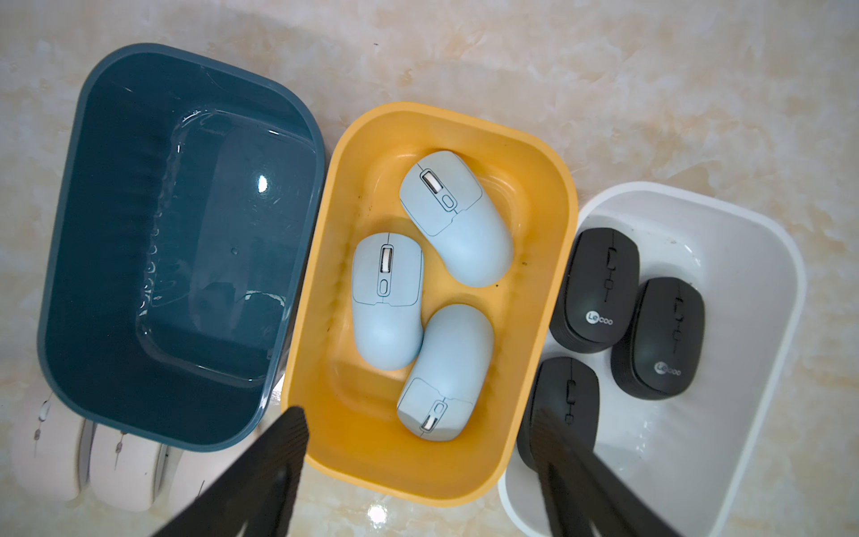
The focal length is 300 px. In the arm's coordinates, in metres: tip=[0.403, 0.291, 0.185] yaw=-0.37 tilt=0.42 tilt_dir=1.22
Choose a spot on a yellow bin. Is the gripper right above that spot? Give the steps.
Yellow bin: at (362, 448)
Spot straight below the gripper: (424, 313)
Gap right in the image ≈ -0.048 m
Gap up in the image ≈ -0.092 m
Image right, in the arm's axes = (cos(yaw), sin(yaw)) = (cos(-0.37), sin(-0.37)) = (0.932, -0.362)
Image up, in the arm's axes = (-sin(yaw), cos(yaw)) = (0.362, 0.932)
Move = gap right · image right + gap up · image up = -0.048 · (0.932, -0.362) + (-0.092) · (0.362, 0.932) = (-0.078, -0.068) m
New position = tip + move = (0.403, 0.291) + (-0.078, -0.068) = (0.325, 0.223) m
Length of the move = √((-0.078)² + (-0.068)²) = 0.103 m
Lined up (within 0.02 m)? 0.103 ≥ 0.02, so no
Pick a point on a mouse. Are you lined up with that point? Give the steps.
Mouse: at (445, 202)
Spot straight below the gripper: (424, 313)
Gap right in the image ≈ 0.015 m
Gap up in the image ≈ 0.084 m
Image right, in the arm's axes = (cos(yaw), sin(yaw)) = (cos(-0.37), sin(-0.37)) = (0.932, -0.362)
Image up, in the arm's axes = (-sin(yaw), cos(yaw)) = (0.362, 0.932)
Move = gap right · image right + gap up · image up = 0.015 · (0.932, -0.362) + 0.084 · (0.362, 0.932) = (0.044, 0.073) m
New position = tip + move = (0.403, 0.291) + (0.044, 0.073) = (0.447, 0.364) m
Length of the move = √(0.044² + 0.073²) = 0.085 m
Lined up (within 0.02 m)? 0.085 ≥ 0.02, so no
